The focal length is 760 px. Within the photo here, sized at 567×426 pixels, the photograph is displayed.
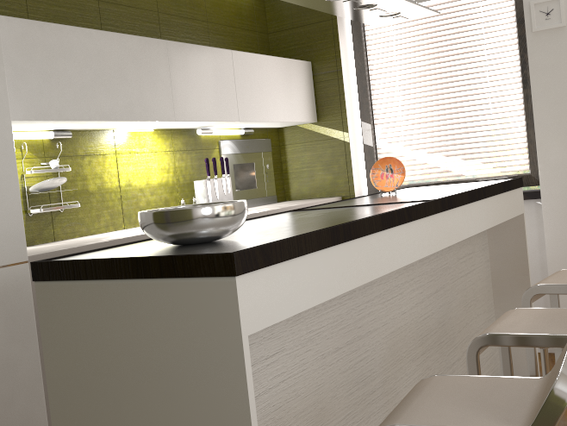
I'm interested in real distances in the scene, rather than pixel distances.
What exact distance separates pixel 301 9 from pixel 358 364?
3396mm

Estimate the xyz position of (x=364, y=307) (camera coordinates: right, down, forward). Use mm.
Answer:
(297, 347, 2843)

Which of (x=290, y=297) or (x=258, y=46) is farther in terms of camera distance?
(x=258, y=46)

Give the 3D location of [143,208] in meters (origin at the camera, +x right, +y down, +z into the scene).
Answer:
(-0.79, -0.03, 4.26)

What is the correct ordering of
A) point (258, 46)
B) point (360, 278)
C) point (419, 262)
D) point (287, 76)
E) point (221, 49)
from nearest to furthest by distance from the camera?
point (360, 278)
point (419, 262)
point (221, 49)
point (287, 76)
point (258, 46)

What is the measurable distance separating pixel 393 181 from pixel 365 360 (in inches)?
52.2

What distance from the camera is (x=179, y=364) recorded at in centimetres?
182

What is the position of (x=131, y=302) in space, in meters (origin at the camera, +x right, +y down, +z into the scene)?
(-0.38, 0.22, 1.88)

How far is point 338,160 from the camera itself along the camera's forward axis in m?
5.48

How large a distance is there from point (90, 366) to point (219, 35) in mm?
3480

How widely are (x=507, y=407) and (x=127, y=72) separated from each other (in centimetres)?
261

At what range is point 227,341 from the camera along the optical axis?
1.75 m

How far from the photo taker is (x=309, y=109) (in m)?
5.41

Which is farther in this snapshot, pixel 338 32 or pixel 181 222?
pixel 338 32

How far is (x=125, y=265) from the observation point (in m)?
1.87

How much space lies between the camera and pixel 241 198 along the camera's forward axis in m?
5.15

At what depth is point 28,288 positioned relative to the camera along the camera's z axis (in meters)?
2.90

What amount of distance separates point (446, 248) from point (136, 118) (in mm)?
1635

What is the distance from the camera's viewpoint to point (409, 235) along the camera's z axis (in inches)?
107

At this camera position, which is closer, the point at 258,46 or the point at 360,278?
the point at 360,278

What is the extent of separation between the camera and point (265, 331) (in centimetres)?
222

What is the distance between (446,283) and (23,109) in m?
2.08

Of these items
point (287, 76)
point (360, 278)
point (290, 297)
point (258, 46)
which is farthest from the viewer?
point (258, 46)
